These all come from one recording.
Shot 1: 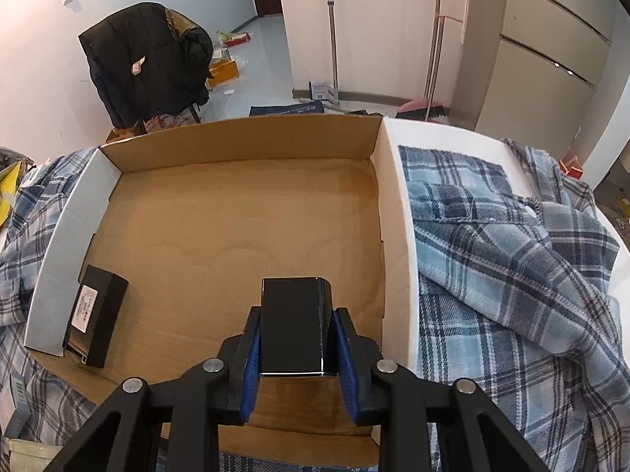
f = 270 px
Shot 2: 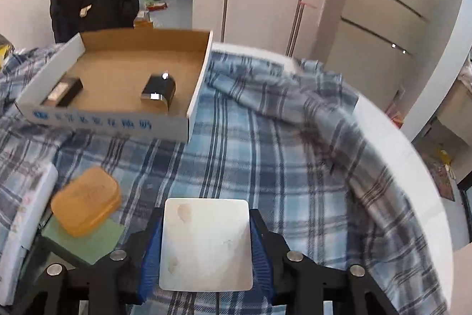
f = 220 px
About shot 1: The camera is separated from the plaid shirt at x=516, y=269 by 11.8 centimetres.
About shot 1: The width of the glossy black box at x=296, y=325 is 3.0 centimetres.
